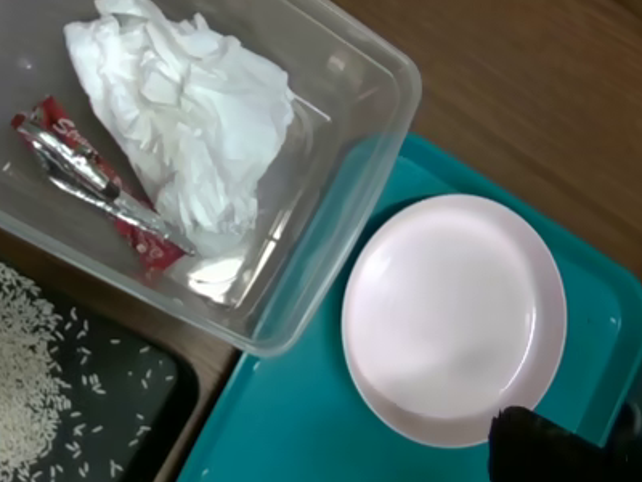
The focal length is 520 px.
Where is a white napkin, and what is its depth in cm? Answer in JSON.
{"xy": [186, 113], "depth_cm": 31.8}
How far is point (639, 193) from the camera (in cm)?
44.7
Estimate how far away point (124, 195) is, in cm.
31.1
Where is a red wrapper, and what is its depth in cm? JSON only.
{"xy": [98, 183], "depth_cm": 30.1}
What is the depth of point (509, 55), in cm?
42.1
